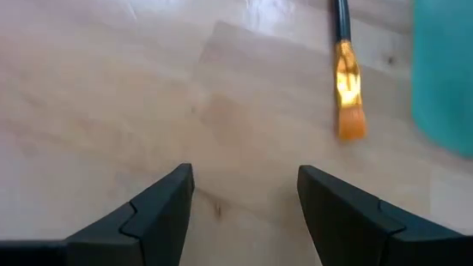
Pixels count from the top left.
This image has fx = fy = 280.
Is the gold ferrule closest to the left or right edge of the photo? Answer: Right.
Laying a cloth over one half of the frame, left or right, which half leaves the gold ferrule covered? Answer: Right.
